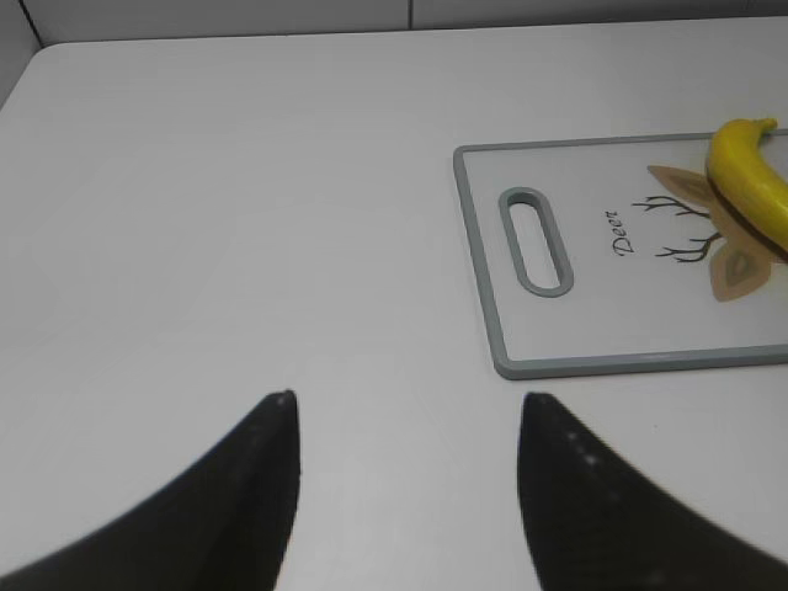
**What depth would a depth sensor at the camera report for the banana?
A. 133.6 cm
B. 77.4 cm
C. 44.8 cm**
C

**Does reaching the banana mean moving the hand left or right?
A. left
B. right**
B

